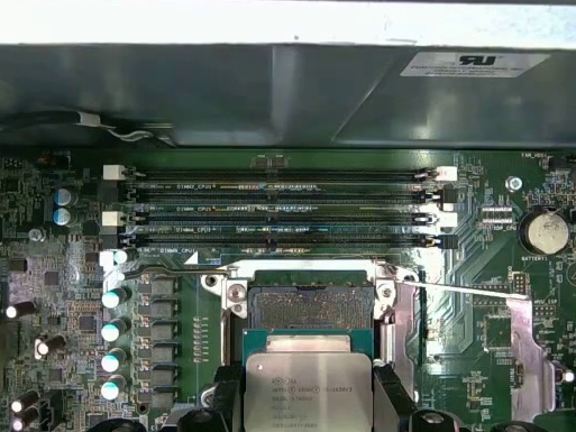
Q1. please estimate depth for the spot at <394, 292>
A. 20.9 cm
B. 11.8 cm
A1. A.

Q2. please estimate depth for the spot at <130, 42>
A. 12.1 cm
B. 6.2 cm
C. 3.2 cm
A2. B.

Q3. please estimate depth for the spot at <300, 268>
A. 6.5 cm
B. 11.8 cm
C. 38.0 cm
D. 21.1 cm
A3. D.

Q4. please estimate depth for the spot at <79, 420>
A. 4.5 cm
B. 9.6 cm
C. 20.7 cm
A4. C.

Q5. please estimate depth for the spot at <102, 33>
A. 1.8 cm
B. 3.4 cm
C. 6.2 cm
A5. C.

